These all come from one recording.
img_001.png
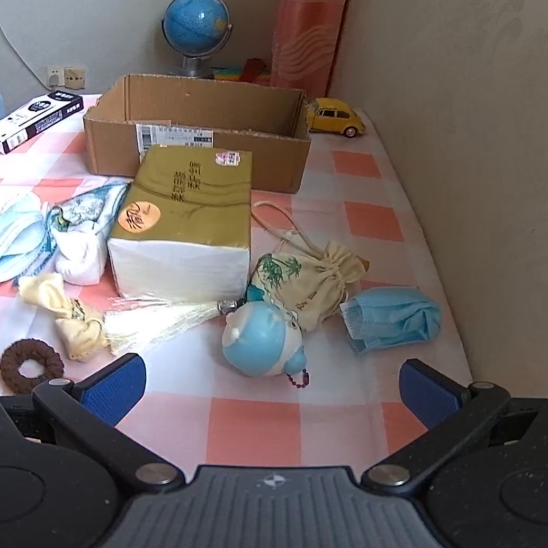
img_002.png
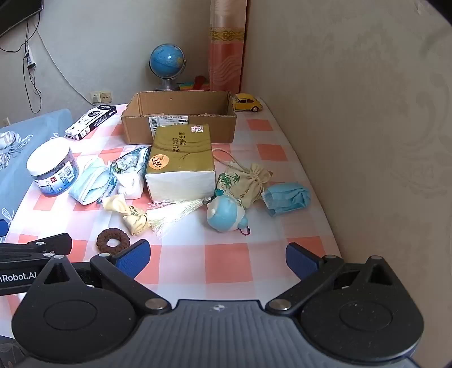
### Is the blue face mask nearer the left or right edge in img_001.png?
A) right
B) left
A

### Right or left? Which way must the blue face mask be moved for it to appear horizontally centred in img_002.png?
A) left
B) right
B

